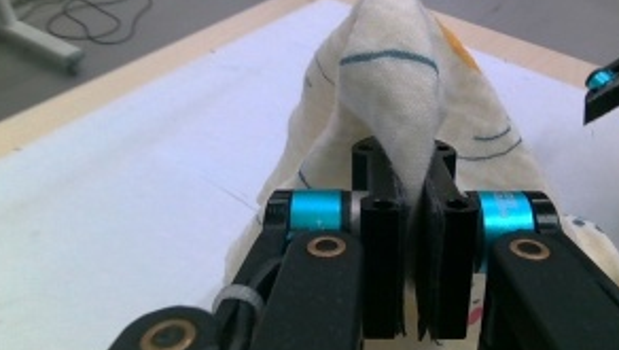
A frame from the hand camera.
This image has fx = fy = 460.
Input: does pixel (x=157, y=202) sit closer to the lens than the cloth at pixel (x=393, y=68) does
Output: No.
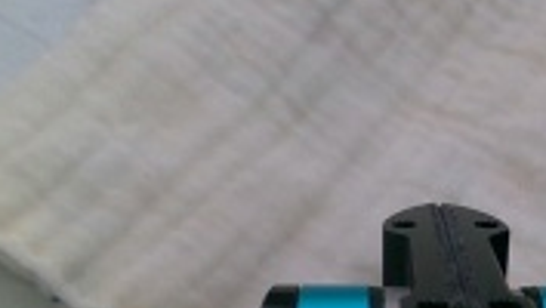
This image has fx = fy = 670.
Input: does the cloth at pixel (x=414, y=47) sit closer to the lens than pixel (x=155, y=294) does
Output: No.
